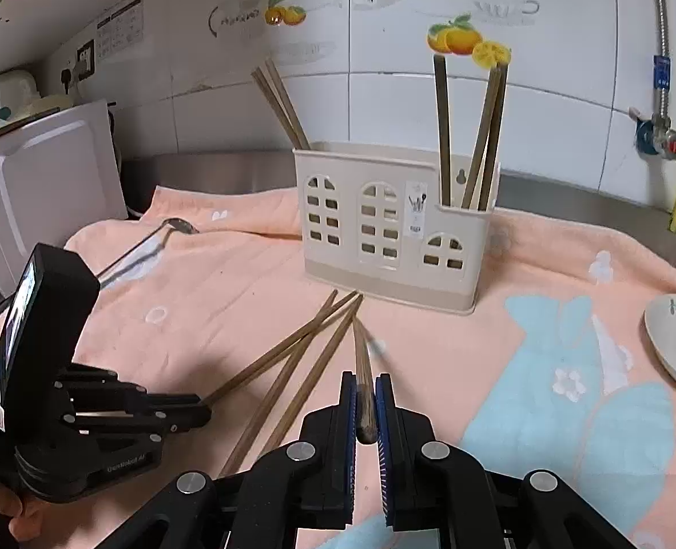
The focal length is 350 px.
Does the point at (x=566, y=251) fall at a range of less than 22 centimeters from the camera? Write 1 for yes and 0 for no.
0
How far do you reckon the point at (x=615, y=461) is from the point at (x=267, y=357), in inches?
Somewhere around 11.4 inches.
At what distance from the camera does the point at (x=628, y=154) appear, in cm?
Looks like 30.0 centimeters.
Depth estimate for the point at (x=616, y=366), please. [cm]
It's 24.6 centimeters away.
